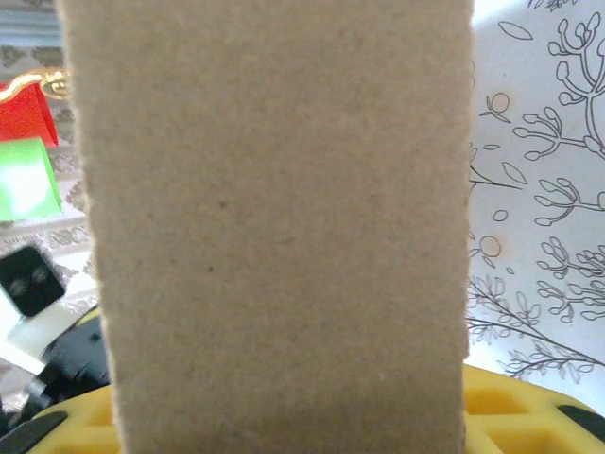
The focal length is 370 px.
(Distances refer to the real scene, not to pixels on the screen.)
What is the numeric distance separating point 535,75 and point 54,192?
429 mm

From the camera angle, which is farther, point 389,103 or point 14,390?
point 14,390

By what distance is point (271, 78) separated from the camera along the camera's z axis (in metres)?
0.05

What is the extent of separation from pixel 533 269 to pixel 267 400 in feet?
0.39

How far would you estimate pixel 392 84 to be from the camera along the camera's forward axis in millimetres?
51

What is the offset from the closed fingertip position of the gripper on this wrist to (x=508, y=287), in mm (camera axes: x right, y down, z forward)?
(79, -12, 51)

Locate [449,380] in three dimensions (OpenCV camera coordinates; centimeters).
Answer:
(2.2, 2.4, 5.6)

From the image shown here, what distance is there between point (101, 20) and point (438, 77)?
0.148ft

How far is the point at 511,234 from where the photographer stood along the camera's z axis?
13.8cm

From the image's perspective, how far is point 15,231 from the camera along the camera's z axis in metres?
0.67

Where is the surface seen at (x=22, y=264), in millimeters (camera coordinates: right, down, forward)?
(-181, 24, 233)

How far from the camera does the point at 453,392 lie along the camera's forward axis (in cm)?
5.6

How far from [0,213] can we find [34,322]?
21.9 cm

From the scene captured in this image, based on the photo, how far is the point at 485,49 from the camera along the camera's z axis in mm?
132

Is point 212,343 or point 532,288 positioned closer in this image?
point 212,343

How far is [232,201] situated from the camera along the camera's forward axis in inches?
2.00

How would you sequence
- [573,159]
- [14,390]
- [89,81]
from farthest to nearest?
[14,390] → [573,159] → [89,81]

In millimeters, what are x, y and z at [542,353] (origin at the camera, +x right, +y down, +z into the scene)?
(89, 48, 137)

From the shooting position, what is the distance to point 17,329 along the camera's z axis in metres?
0.22

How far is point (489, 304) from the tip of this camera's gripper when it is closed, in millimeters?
97

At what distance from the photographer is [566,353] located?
12.9cm

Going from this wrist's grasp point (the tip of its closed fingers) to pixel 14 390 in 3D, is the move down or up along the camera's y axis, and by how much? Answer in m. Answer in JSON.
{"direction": "down", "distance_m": 0.255}

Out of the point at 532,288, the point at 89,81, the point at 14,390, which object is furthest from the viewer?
the point at 14,390

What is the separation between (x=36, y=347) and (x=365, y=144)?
0.832 ft

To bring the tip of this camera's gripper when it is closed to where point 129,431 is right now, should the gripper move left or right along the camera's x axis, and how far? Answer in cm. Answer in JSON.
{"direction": "left", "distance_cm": 2.6}

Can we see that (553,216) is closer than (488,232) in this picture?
Yes

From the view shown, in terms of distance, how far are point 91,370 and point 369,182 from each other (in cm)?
22.5
